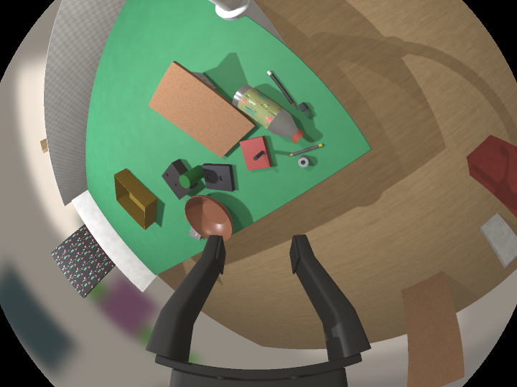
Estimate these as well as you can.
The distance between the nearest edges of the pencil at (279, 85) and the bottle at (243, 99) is 2 centimetres.
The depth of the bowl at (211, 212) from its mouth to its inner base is 5 centimetres.
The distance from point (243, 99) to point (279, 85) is 9 centimetres.
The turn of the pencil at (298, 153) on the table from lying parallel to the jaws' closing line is 26°.
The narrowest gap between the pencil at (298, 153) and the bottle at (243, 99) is 3 centimetres.
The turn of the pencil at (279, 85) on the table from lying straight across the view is 53°.
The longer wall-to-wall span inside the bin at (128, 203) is 24 centimetres.
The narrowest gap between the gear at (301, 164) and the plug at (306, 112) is 9 centimetres.
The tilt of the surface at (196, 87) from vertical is 67°.
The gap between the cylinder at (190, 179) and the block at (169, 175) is 2 centimetres.
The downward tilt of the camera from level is 55°.
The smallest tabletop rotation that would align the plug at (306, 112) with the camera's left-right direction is 55°.
